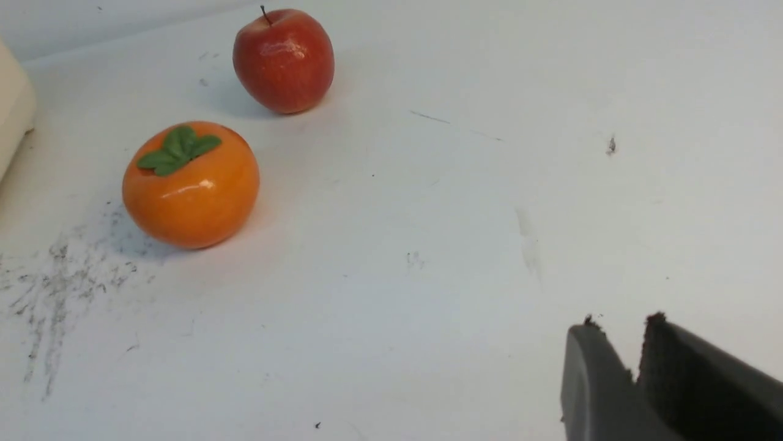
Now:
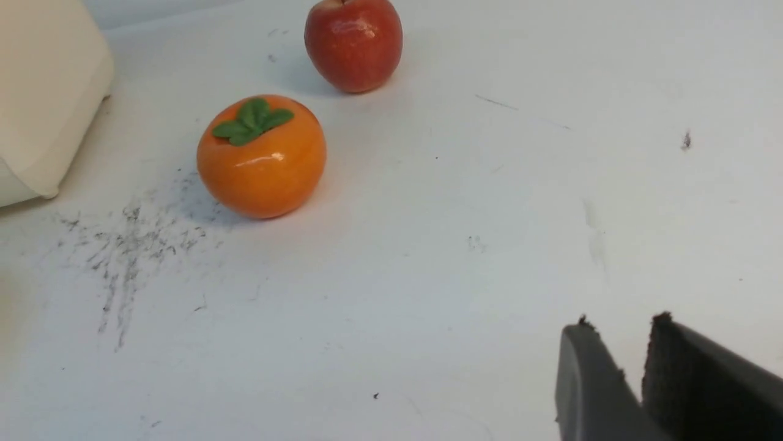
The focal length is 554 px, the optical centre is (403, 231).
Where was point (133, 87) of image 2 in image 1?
[58, 120]
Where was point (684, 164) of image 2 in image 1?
[610, 169]
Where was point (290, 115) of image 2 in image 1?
[218, 141]
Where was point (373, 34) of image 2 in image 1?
[303, 55]
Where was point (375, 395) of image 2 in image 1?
[317, 425]
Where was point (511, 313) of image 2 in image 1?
[450, 328]
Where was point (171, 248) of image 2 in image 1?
[101, 287]
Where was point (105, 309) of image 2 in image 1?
[31, 356]
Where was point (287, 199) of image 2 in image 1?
[220, 228]
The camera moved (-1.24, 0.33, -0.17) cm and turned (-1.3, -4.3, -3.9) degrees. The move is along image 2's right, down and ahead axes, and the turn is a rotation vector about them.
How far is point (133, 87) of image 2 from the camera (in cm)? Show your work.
Same point in image 1: (58, 120)
Lens distortion: small
With the camera's turn undone = (58, 120) rotated by (1.3, 4.3, 3.9) degrees = (120, 91)
Shift in x = 120 - 133 = -13 px
Pixels from centre = 120 - 403 = -283 px
Depth = (focal length * move right - pixels from centre * move ahead) / shift = (554 * (-1.24) - (-283) * (-0.17)) / (-13) = (-686.96 - 48.11) / (-13) = -735.07 / (-13) = 56.5 cm
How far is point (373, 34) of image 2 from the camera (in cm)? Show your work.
Same point in image 1: (303, 55)
Lens distortion: small
With the camera's turn undone = (303, 55) rotated by (1.3, 4.3, 3.9) degrees = (357, 38)
Shift in x = 357 - 373 = -16 px
Pixels from centre = 357 - 403 = -46 px
Depth = (focal length * move right - pixels from centre * move ahead) / shift = (554 * (-1.24) - (-46) * (-0.17)) / (-16) = (-686.96 - 7.82) / (-16) = -694.78 / (-16) = 43.4 cm
